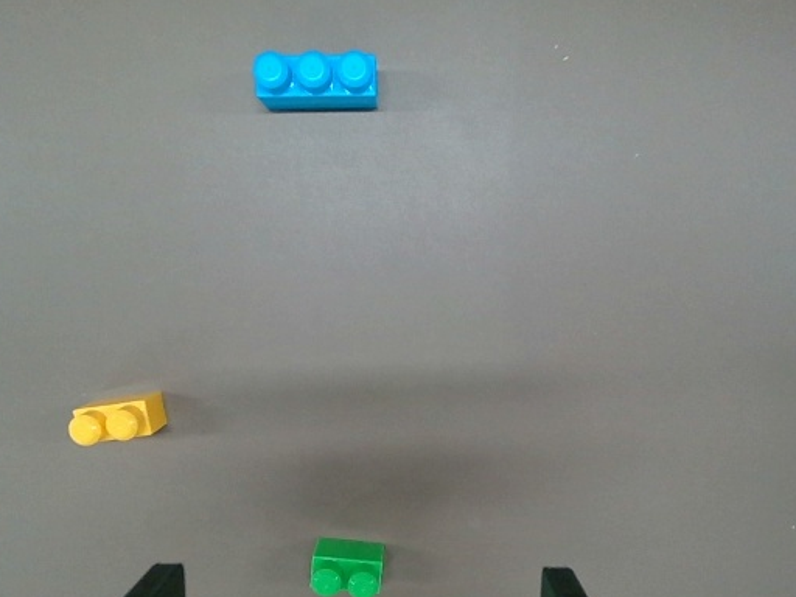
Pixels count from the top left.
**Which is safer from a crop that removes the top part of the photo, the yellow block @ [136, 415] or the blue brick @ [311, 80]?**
the yellow block

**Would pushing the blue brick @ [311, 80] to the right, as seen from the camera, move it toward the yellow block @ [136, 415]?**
no

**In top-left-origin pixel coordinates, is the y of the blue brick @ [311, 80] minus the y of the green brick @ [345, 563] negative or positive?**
negative

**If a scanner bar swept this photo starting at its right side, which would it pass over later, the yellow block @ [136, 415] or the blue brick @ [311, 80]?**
the yellow block

